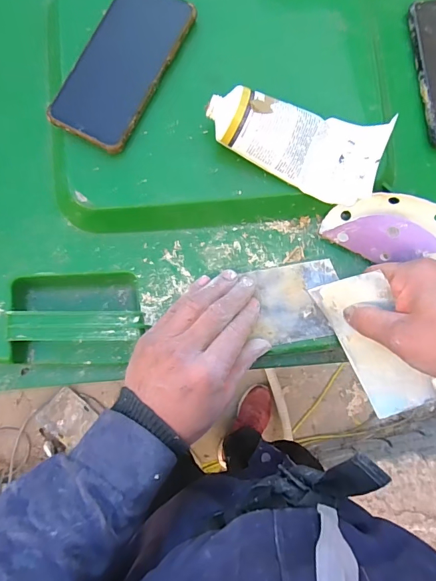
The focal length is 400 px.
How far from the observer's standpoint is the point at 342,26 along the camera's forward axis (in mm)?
410

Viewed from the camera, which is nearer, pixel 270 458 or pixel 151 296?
pixel 151 296

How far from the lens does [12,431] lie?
1.36 meters

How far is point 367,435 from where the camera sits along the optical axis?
141.2 centimetres

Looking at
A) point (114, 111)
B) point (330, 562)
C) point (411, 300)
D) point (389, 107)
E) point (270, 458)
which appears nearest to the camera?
point (330, 562)

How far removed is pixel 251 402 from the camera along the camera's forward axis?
1.38 m

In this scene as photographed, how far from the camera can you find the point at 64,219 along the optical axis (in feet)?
1.29

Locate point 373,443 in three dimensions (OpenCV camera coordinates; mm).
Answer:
(526, 518, 1394)

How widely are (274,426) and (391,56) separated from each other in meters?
1.19

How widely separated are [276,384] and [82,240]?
1110 mm

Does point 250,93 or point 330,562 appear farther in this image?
point 250,93

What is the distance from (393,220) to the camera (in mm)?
369

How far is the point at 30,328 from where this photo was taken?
0.37 metres

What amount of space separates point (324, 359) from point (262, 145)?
23.0cm

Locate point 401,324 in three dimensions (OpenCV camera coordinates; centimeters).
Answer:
(14.1, 2.6, 31.4)

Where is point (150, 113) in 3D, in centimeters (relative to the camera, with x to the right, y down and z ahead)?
(-6.4, -16.8, 37.9)

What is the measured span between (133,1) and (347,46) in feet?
0.71

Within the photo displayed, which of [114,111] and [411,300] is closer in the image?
[411,300]

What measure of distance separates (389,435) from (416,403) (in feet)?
3.94

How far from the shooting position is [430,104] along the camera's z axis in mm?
416

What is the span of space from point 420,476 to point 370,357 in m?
1.09

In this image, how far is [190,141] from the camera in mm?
382

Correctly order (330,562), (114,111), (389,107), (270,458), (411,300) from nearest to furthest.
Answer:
(330,562) → (411,300) → (114,111) → (389,107) → (270,458)
